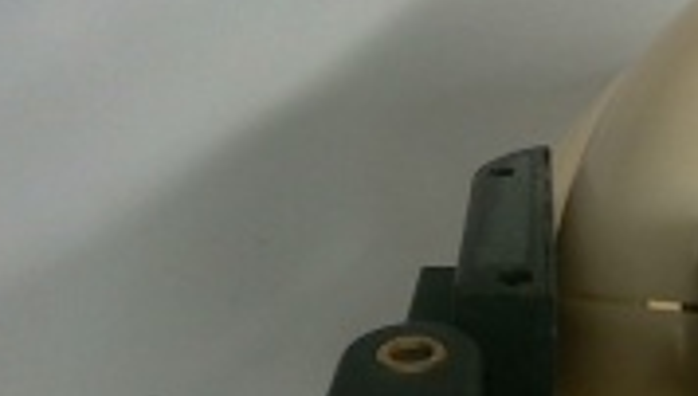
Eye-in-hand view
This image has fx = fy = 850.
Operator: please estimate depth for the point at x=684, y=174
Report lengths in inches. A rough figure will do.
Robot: Its depth is about 3 inches.
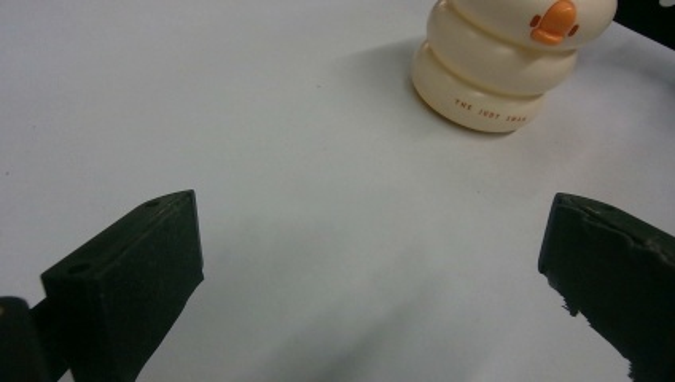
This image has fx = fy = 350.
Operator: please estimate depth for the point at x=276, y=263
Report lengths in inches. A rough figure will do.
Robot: Its depth is about 6 inches.
